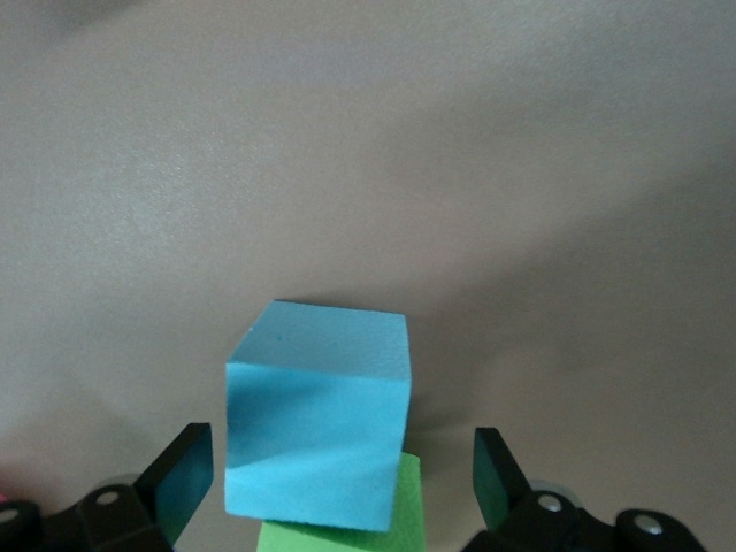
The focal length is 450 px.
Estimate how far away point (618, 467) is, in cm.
21.1
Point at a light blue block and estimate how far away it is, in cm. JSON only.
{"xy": [319, 414], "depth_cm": 14.1}
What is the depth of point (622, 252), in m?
0.182
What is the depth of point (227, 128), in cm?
17.5
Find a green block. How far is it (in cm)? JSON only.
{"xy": [345, 535], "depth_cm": 15.9}
